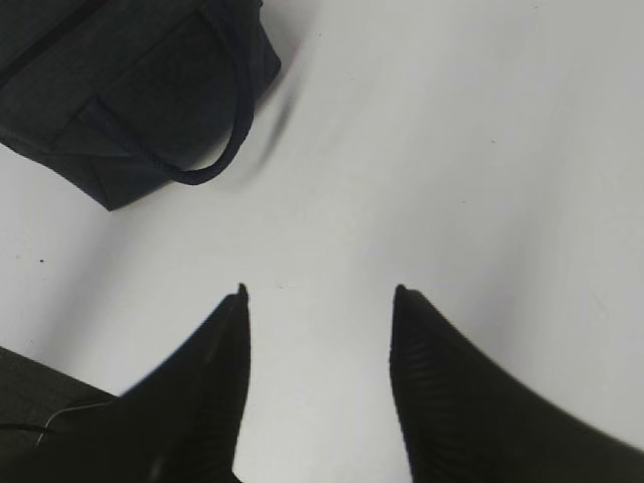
What depth does the camera see the spot at pixel (369,297) at?
[1] 102.7 cm [2] 152.1 cm [3] 69.3 cm [4] 46.8 cm
Answer:
[4]
Does the spot at pixel (449,375) lie beyond 10 cm of the camera?
[1] No [2] Yes
Answer:
[1]
Tell me the distance from the camera to the spot at pixel (454,384).
[1] 4.2 cm [2] 8.3 cm
Answer:
[2]
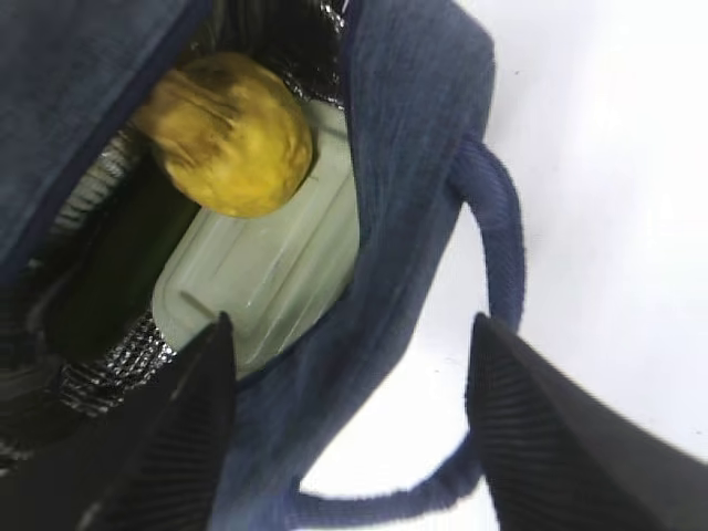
What depth does the camera see the spot at pixel (691,314) at?
[1] 33.1 cm [2] 15.2 cm [3] 22.5 cm [4] 48.9 cm
Answer:
[1]
Does the spot at pixel (395,466) lie beyond 15 cm of the camera?
[1] No [2] Yes
Answer:
[2]
Tell me the distance from the camera to the spot at pixel (591,60).
[1] 17.1 cm [2] 34.1 cm
Answer:
[2]
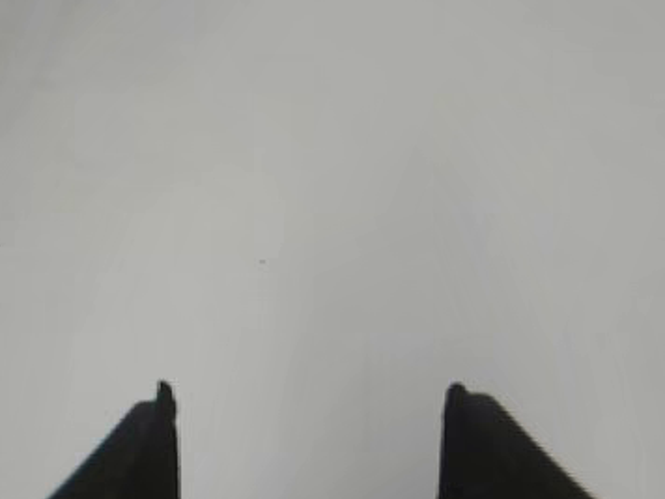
What depth does the camera see the spot at pixel (86,268) at?
[1] 39.6 cm [2] 20.1 cm
Answer:
[1]
Does the spot at pixel (107,322) lie beyond 100 cm of the camera?
[1] Yes [2] No
Answer:
[2]
Tell me the distance from the camera to the spot at pixel (335,419).
[1] 61.1 cm [2] 36.2 cm
Answer:
[2]
